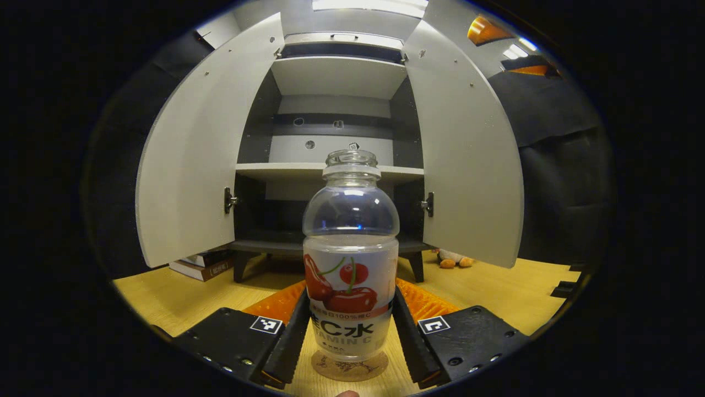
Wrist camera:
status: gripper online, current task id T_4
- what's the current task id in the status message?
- the current task id is T_4.
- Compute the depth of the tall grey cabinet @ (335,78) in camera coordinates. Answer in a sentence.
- The distance from the camera to the tall grey cabinet @ (335,78) is 48.5 cm.
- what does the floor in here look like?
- it's a light, yellowish wood-look surface.
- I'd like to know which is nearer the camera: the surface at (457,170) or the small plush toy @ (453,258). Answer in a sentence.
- In this photo, of the surface at (457,170) and the small plush toy @ (453,258), the one closer to the camera is the surface at (457,170).
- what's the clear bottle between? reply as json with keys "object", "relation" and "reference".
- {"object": "clear bottle", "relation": "between", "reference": "gripper fingers"}
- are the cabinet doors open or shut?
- both cabinet doors are wide open.
